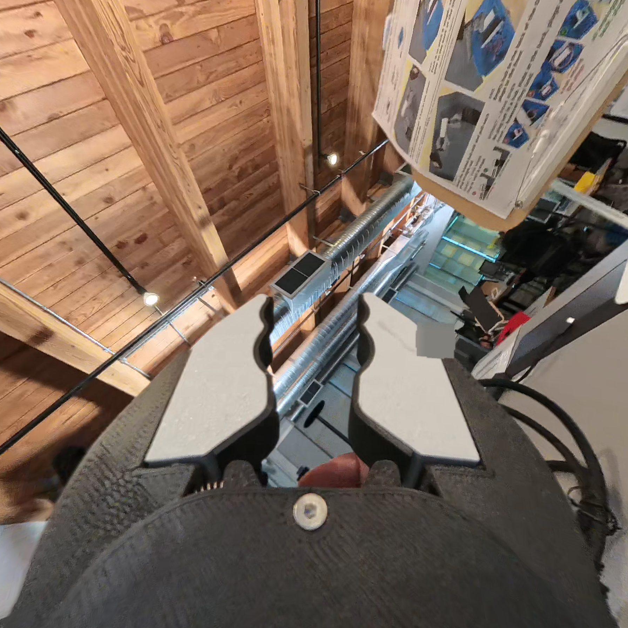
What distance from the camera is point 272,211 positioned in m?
3.328

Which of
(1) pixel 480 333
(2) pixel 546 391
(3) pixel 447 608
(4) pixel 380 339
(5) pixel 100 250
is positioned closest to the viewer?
(3) pixel 447 608

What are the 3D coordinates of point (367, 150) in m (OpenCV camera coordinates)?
(0.681, -2.078, 3.594)

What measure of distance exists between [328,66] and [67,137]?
2444mm

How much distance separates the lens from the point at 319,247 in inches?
165.76

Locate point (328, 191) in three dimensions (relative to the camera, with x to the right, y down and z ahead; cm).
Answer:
(21.1, -175.1, 405.4)

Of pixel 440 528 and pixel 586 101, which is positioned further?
pixel 586 101

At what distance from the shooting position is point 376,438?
0.068 metres

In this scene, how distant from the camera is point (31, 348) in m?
2.028

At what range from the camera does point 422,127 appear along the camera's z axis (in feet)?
1.643

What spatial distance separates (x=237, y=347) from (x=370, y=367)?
4.4 centimetres

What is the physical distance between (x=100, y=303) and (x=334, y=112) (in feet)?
10.158

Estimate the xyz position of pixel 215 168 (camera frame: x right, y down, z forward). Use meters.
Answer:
(-0.839, -1.241, 2.436)

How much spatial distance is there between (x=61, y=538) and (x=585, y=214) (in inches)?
237.60

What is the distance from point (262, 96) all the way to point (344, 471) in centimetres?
300.0

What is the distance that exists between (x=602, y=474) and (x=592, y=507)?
0.029m

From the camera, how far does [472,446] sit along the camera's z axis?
0.208ft

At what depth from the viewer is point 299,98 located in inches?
90.03

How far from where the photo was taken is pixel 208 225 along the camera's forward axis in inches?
87.51

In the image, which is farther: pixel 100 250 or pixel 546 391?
pixel 100 250

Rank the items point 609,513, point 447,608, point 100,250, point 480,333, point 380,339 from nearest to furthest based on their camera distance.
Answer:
1. point 447,608
2. point 380,339
3. point 609,513
4. point 100,250
5. point 480,333

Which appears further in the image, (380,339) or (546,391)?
(546,391)

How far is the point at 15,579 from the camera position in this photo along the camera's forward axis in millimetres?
1893
